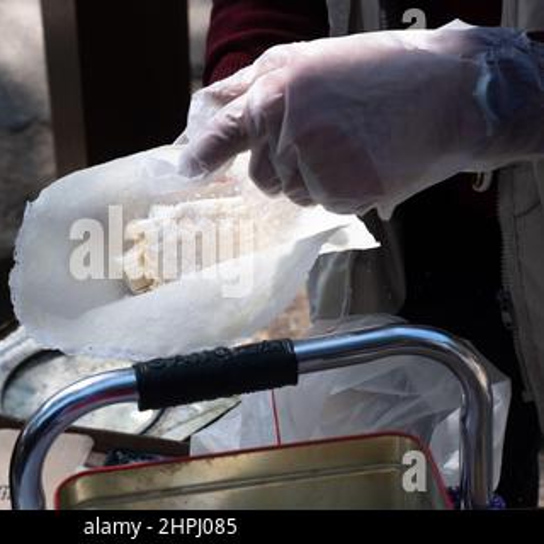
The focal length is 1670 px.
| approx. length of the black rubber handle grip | 9.9 centimetres |
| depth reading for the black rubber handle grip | 103.1 centimetres |
